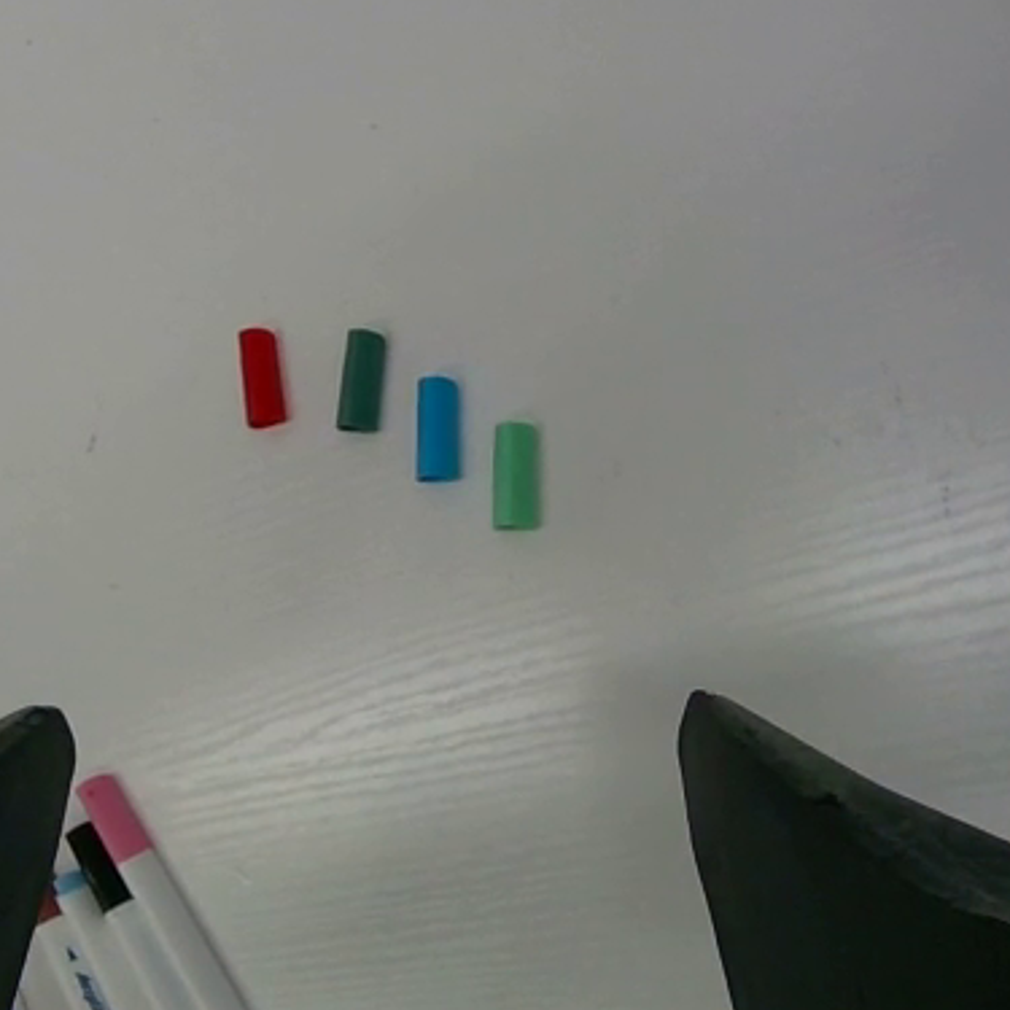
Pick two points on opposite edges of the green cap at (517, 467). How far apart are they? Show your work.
True size ≈ 3.1 cm
Edge pixels: (517, 421), (517, 529)
Apparent size = 529 − 421 = 108 px
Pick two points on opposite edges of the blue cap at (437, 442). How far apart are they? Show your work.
True size ≈ 3.1 cm
Edge pixels: (437, 375), (437, 480)
Apparent size = 480 − 375 = 105 px
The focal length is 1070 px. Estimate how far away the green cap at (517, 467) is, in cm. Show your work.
Distance from the camera = focal length × true size ÷ apparent size = 1070 × 3.1 ÷ 108 = 30.7 cm
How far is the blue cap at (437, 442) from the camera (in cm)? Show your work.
Distance from the camera = focal length × true size ÷ apparent size = 1070 × 3.1 ÷ 105 = 31.6 cm
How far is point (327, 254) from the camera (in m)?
0.34
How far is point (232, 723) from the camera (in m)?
0.34
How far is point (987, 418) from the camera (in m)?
0.27
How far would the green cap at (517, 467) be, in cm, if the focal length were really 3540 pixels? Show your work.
Distance from the camera = focal length × true size ÷ apparent size = 3540 × 3.1 ÷ 108 = 101.6 cm
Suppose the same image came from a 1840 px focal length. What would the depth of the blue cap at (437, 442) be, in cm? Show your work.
Distance from the camera = focal length × true size ÷ apparent size = 1840 × 3.1 ÷ 105 = 54.3 cm
